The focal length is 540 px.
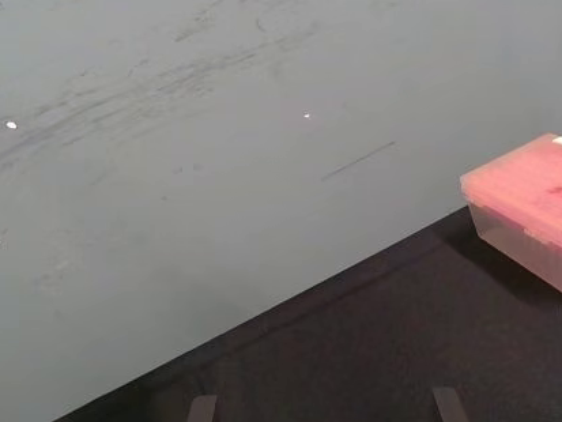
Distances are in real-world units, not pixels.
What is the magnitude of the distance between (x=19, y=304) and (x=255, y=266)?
11.60 inches

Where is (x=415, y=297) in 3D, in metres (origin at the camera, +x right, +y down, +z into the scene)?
(0.101, 0.065, 0.401)

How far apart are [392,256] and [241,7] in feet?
1.14

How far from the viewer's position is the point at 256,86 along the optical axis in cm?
65.1

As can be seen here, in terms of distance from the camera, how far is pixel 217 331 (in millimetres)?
726

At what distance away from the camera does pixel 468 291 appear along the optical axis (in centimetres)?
37.7

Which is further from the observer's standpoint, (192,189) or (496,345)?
(192,189)

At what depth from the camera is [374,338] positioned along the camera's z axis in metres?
0.39

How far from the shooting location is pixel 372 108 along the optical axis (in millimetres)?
688

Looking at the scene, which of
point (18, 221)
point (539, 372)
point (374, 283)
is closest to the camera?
point (539, 372)

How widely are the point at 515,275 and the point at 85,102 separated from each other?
1.598 ft

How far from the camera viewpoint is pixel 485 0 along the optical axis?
2.201ft

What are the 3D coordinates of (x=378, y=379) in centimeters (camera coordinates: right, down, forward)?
(6.4, 10.9, 34.8)

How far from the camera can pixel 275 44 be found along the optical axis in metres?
0.64

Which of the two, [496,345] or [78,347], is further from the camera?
[78,347]

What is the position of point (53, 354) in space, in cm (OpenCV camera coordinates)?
(-29.3, 18.6, 71.0)

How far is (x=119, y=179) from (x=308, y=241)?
255mm

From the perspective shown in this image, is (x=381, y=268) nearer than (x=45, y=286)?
Yes

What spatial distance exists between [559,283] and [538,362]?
55 mm

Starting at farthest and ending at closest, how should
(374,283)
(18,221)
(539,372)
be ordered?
1. (18,221)
2. (374,283)
3. (539,372)

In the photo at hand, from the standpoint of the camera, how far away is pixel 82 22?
1.941ft

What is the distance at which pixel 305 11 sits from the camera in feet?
2.08

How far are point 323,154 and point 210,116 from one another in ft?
0.50
